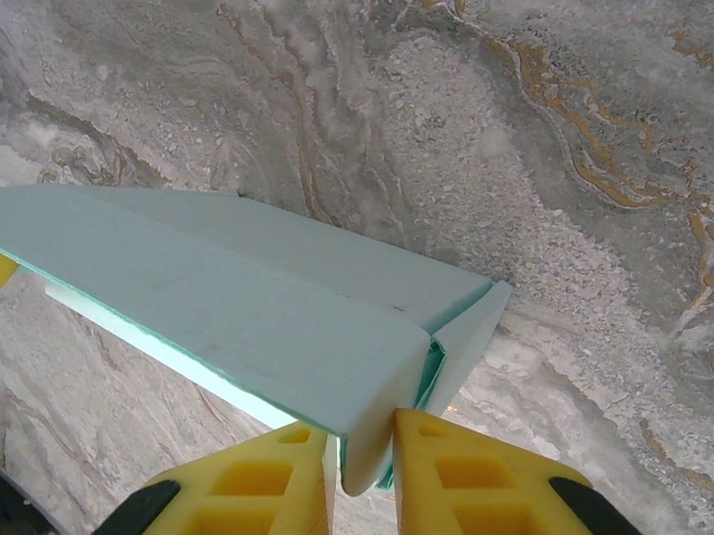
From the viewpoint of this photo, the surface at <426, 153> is 19.9 centimetres away.
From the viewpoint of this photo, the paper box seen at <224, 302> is 9.4 centimetres away.
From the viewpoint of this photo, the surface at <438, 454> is 7.1 centimetres away.
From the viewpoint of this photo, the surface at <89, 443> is 33.5 centimetres away.
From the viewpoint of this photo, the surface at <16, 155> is 34.2 centimetres away.
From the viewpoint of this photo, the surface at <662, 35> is 15.6 centimetres away.
